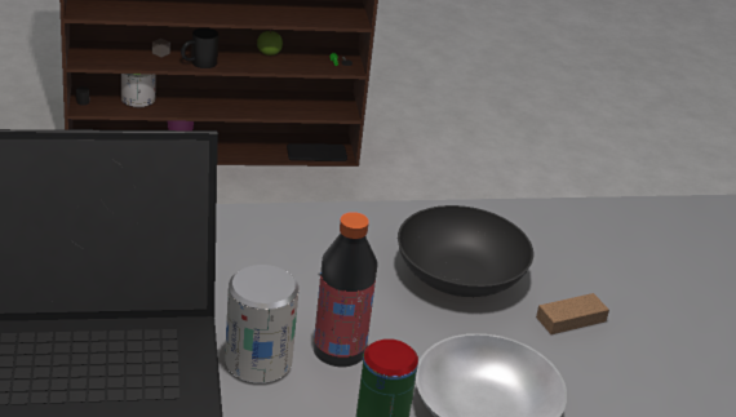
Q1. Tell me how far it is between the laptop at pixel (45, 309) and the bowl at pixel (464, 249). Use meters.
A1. 0.52

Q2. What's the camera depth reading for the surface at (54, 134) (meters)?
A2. 1.28

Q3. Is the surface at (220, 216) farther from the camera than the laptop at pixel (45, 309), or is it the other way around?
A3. surface at (220, 216)

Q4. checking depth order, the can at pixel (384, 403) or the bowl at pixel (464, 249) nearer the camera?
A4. can

